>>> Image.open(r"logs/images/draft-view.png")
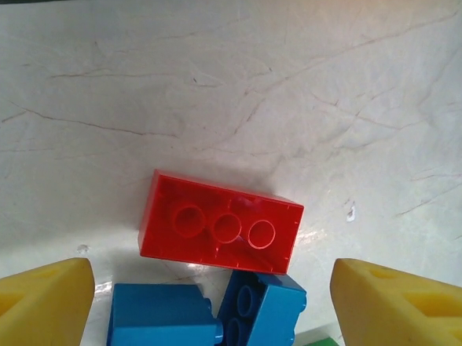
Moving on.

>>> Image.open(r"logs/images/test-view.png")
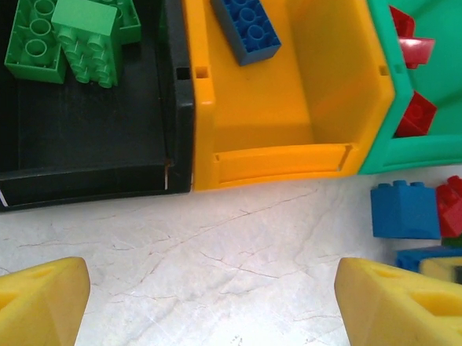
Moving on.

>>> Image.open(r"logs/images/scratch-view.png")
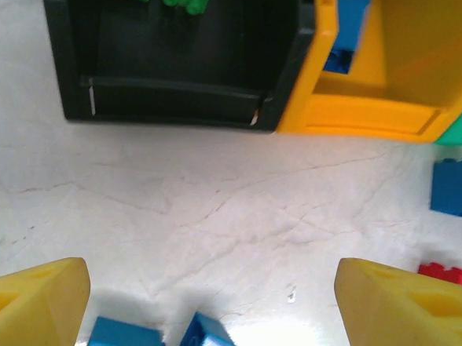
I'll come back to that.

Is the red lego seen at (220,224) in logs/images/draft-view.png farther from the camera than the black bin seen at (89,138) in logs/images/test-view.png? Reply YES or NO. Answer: NO.
